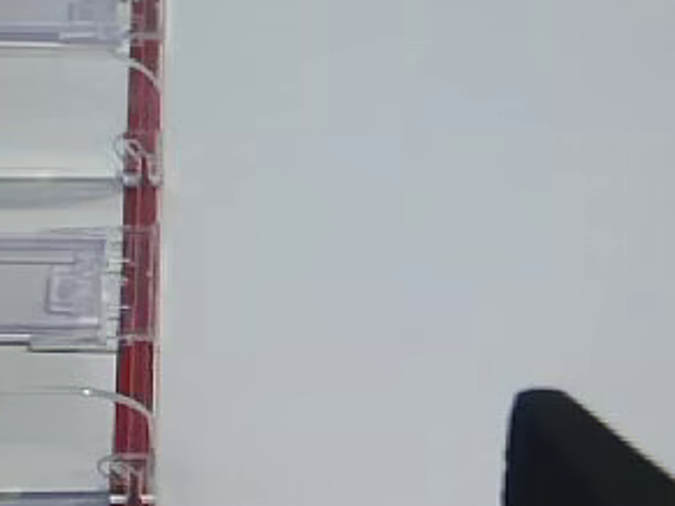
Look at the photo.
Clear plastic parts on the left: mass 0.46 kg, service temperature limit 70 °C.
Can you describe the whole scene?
A plain, pale grey-white surface fills most of the view. Along the left side are clear plastic parts next to a narrow red strip that runs from top to bottom. A dark, pointed shape, probably part of the gripper, pokes in at the lower right.
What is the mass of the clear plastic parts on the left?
0.46 kg
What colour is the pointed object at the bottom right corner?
Black
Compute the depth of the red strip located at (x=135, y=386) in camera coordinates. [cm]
31.5 cm
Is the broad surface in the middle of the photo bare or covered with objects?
Bare
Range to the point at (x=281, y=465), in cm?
30.8 cm
